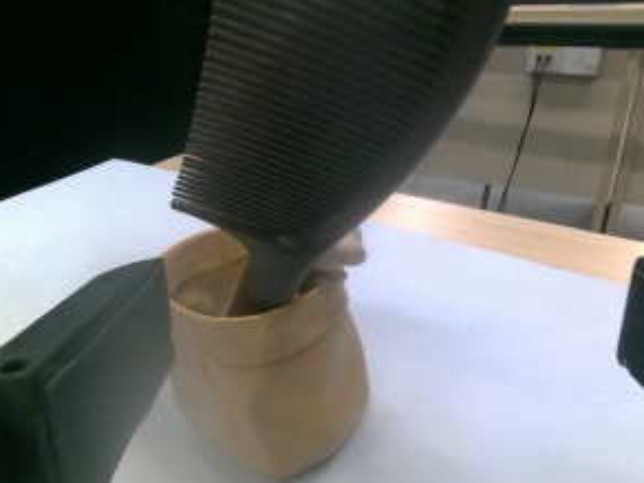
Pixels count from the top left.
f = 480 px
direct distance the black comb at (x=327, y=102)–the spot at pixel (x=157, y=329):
2.2in
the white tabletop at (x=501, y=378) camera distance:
8.9in
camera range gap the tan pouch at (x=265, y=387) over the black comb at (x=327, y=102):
2.6in
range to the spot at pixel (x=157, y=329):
3.4in
